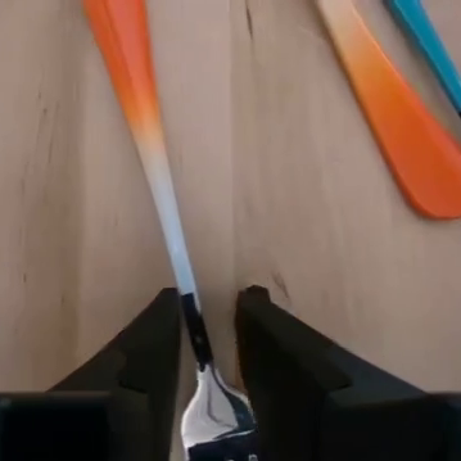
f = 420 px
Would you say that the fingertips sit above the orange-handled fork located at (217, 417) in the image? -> yes
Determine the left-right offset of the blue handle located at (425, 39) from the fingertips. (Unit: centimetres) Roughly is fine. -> 6 centimetres right
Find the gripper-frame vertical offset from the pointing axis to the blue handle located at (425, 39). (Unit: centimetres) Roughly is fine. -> 7 centimetres up
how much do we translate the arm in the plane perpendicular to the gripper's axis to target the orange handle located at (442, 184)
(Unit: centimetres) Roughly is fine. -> 6 centimetres right and 3 centimetres up
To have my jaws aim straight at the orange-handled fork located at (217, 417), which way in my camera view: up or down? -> down
